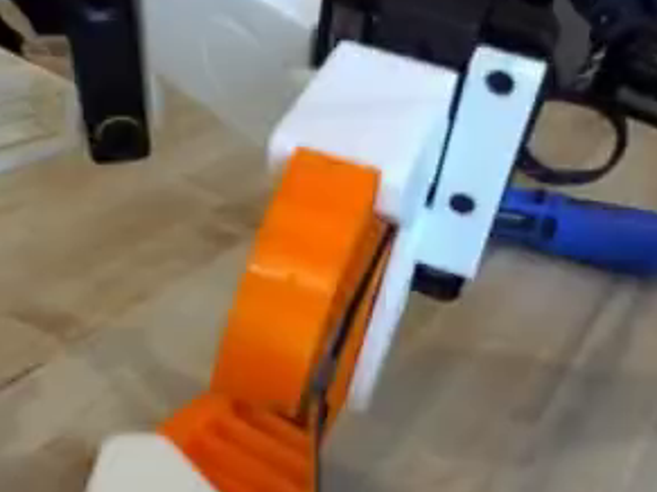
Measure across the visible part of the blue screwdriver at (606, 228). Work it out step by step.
Real size: about 4.4 cm
Edges: (598, 266), (612, 207)
Apparent size = sqrt((612 - 598)^2 + (266 - 207)^2) = 61 px
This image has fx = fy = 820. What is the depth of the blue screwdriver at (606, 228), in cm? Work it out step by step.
Depth = focal length * real size / apparent size = 820 * 4.4 / 61 = 59.1 cm
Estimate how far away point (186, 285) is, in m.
0.522
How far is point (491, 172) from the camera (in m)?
0.235
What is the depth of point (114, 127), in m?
0.348
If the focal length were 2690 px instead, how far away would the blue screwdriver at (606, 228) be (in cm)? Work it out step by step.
Depth = focal length * real size / apparent size = 2690 * 4.4 / 61 = 194.0 cm
